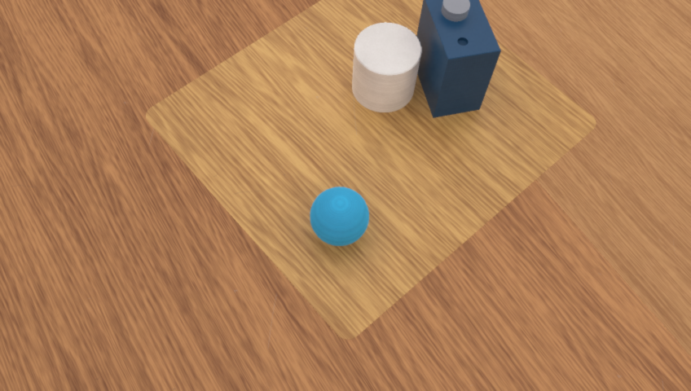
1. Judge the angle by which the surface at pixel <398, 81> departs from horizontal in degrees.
90
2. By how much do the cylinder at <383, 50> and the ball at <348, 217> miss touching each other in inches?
3.5
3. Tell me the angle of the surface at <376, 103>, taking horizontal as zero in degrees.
90
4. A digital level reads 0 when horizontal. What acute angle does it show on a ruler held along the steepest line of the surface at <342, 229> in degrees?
52
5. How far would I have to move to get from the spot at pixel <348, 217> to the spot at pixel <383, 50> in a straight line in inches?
5.6
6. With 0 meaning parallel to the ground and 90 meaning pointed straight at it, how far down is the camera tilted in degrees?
62
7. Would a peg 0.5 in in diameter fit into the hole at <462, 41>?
No.
